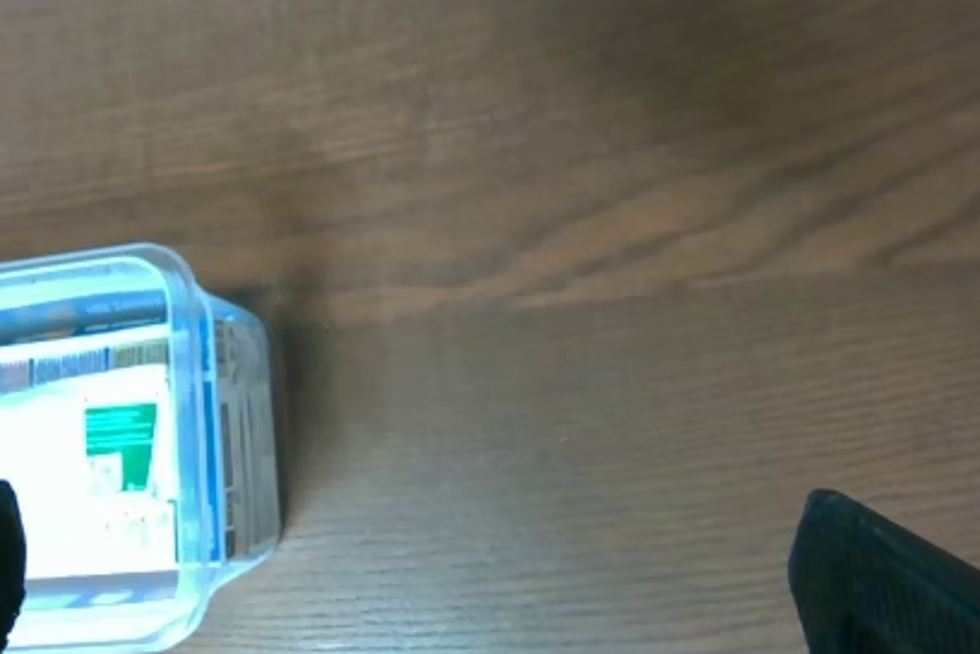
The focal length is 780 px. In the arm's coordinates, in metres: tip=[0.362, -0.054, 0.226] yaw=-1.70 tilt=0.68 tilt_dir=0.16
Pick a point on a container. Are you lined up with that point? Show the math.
Container: at (111, 292)
Where the gripper would land, going straight down: (539, 470)
Offset right in the image ≈ -0.157 m
Offset up in the image ≈ 0.067 m
Image right, in the arm's axes = (cos(yaw), sin(yaw)) = (cos(-1.70), sin(-1.70)) = (-0.129, -0.992)
Image up, in the arm's axes = (-sin(yaw), cos(yaw)) = (0.992, -0.129)
Move = offset right * image right + offset up * image up = -0.157 * (-0.129, -0.992) + 0.067 * (0.992, -0.129) = (0.087, 0.147) m
Target = tip + move = (0.362, -0.054) + (0.087, 0.147) = (0.449, 0.093) m
Length of the move = sqrt(0.087^2 + 0.147^2) = 0.171 m
Lined up (within 0.02 m)? 0.171 >= 0.02, so no
